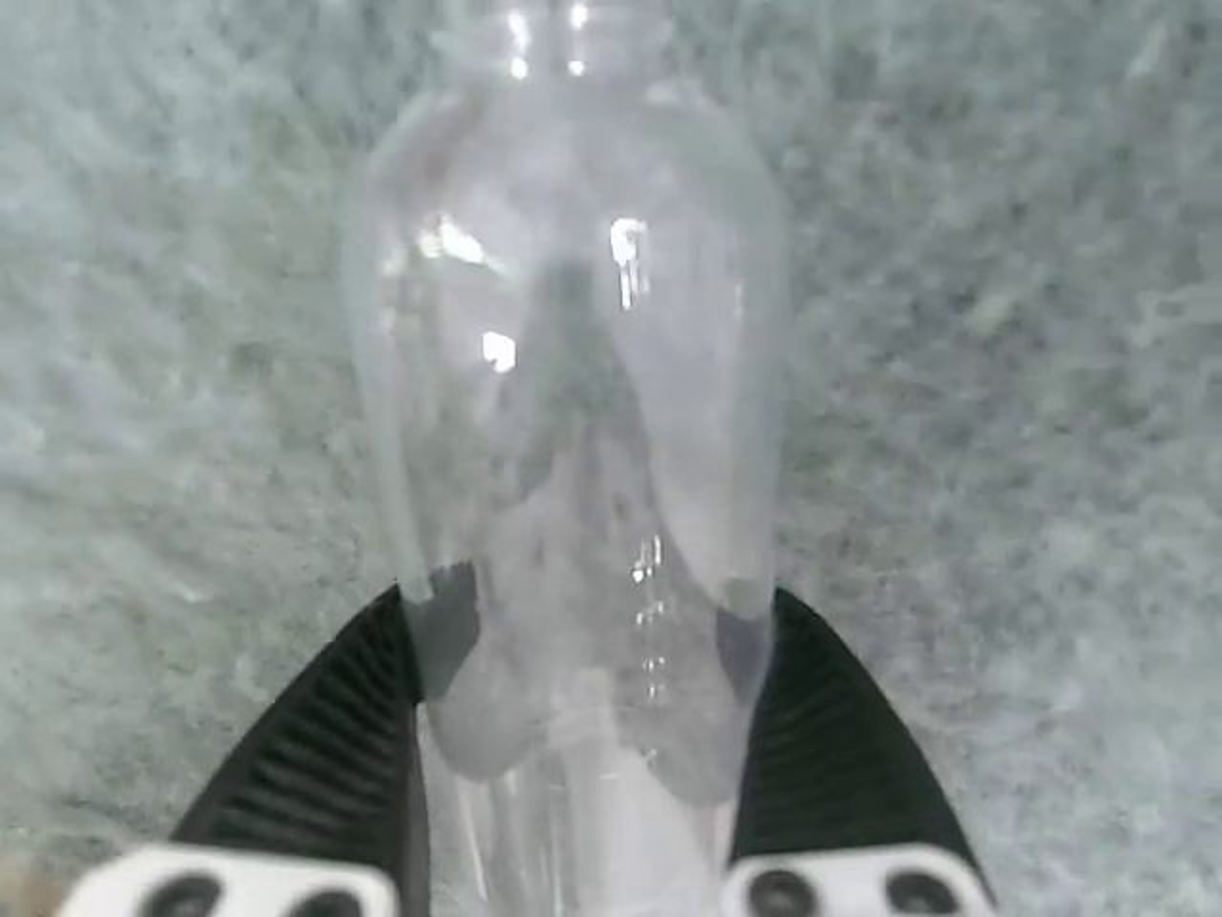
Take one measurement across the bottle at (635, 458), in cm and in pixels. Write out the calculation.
Physical size ≈ 5.8 cm
Edges: (375, 458), (778, 458)
Size in the image = 778 - 375 = 403 px
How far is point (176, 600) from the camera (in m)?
0.140
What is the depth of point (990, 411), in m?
0.122
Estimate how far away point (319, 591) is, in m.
0.139
